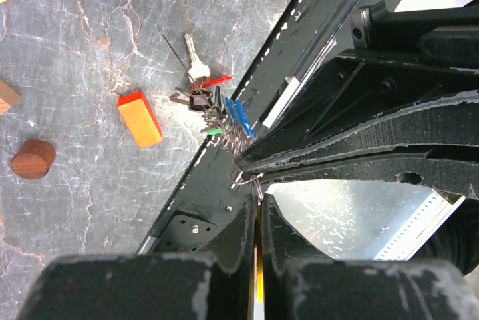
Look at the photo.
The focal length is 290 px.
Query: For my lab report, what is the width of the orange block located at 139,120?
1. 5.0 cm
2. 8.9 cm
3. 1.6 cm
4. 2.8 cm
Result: 4
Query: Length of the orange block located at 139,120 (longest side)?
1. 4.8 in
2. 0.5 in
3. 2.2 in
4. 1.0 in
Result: 3
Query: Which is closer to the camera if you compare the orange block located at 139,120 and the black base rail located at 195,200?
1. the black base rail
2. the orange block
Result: 2
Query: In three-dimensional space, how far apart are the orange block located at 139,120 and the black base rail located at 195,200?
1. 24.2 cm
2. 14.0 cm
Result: 2
